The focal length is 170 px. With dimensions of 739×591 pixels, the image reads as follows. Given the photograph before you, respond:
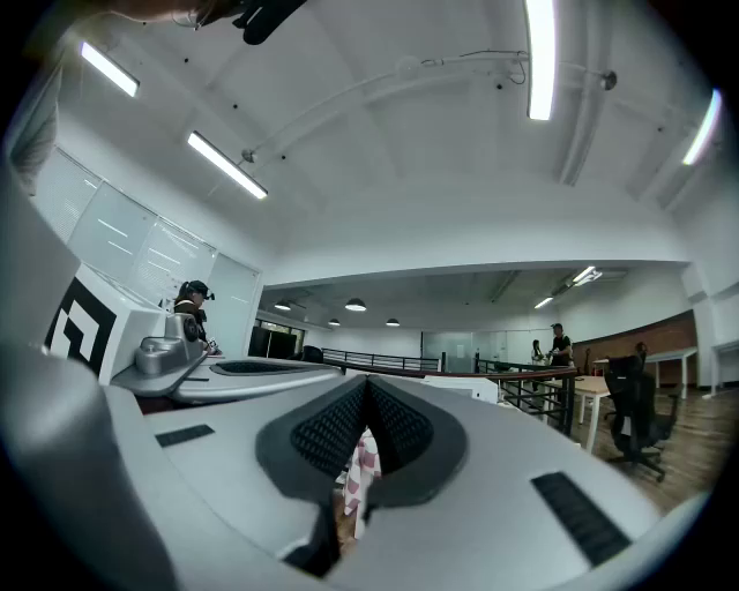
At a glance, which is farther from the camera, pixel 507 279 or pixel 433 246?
pixel 507 279

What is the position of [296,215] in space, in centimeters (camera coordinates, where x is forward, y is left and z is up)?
(340.2, 161.7, 165.6)

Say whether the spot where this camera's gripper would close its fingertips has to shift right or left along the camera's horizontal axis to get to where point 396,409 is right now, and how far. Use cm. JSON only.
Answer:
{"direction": "right", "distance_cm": 2.0}

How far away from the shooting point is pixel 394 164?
2338 millimetres

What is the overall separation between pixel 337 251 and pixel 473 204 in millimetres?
2139

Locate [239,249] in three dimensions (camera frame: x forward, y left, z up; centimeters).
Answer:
(271.4, 242.7, 77.7)

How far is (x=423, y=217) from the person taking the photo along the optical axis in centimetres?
229.0

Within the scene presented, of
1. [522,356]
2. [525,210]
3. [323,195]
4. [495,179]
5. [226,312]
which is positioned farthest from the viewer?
[522,356]

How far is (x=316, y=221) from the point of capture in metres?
3.228

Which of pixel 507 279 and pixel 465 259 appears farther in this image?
pixel 507 279

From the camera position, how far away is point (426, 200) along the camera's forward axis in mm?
2359

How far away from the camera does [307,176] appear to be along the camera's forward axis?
255.0 centimetres

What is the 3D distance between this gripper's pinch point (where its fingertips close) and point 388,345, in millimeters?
6576

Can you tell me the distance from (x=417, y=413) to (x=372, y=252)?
96.58 inches

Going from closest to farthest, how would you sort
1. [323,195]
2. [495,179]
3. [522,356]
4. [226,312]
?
[495,179], [226,312], [323,195], [522,356]

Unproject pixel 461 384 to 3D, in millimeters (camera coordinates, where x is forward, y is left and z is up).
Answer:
(918, -550, -569)

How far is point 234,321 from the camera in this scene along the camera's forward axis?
2633mm

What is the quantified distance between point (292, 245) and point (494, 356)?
6792mm

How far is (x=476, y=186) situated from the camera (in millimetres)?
2093

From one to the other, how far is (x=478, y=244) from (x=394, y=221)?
1.227 m

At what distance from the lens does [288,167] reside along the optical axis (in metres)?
2.365

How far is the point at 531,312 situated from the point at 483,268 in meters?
5.227

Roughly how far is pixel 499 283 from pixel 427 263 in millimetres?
3894

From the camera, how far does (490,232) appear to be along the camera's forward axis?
1.840 meters

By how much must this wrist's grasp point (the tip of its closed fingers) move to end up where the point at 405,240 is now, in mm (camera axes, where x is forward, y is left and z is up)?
(2173, -477, 750)

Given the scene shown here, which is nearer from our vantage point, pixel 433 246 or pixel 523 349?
pixel 433 246

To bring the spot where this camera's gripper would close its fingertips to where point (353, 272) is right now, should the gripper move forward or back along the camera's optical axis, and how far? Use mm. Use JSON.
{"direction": "forward", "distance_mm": 2334}
